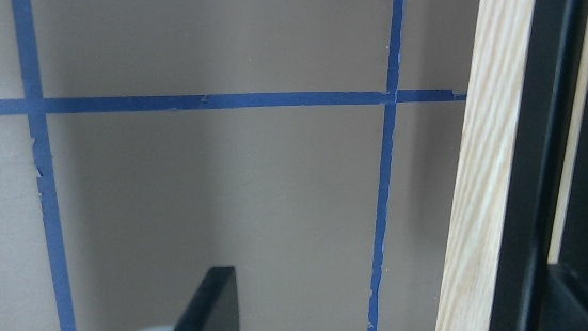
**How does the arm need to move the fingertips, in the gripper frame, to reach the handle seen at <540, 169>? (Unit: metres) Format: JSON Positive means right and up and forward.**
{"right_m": 0.04, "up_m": 0.04, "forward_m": -0.03}

